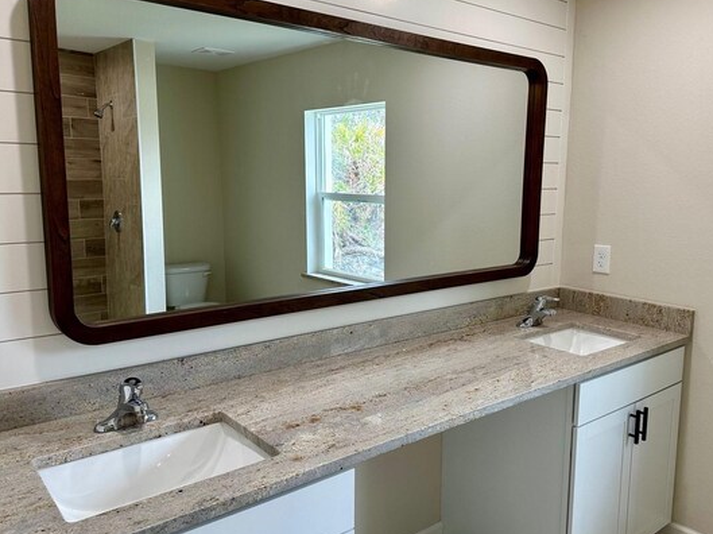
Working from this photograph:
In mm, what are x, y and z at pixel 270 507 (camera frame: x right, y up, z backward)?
(-167, -468, -1193)

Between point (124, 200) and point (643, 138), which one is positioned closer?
point (124, 200)

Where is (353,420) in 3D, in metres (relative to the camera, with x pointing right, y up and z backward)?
(-0.01, -0.37, -1.46)

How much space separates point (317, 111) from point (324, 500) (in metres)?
1.13

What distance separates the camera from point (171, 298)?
1.60 m

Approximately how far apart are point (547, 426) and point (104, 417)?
1.32 m

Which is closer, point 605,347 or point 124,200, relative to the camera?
point 124,200

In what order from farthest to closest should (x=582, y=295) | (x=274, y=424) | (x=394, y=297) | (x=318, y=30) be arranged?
1. (x=582, y=295)
2. (x=394, y=297)
3. (x=318, y=30)
4. (x=274, y=424)

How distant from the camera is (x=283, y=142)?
1.79 meters

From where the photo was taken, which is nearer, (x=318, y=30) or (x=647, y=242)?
(x=318, y=30)

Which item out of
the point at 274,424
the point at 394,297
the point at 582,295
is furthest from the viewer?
the point at 582,295

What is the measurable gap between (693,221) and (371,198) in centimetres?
120

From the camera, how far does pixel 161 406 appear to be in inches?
60.5

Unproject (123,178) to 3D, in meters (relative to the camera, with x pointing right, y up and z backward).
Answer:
(-0.56, 0.21, -1.49)

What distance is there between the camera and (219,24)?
1.60 m

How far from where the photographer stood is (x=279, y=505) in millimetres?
1203

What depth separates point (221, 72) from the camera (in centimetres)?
162

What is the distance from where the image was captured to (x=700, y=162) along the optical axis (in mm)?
2135

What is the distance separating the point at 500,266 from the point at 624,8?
1112 mm

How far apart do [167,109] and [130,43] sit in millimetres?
172

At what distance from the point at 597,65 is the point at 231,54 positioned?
1.55 m

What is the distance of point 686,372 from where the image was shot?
2255 millimetres

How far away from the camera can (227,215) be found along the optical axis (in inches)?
65.8
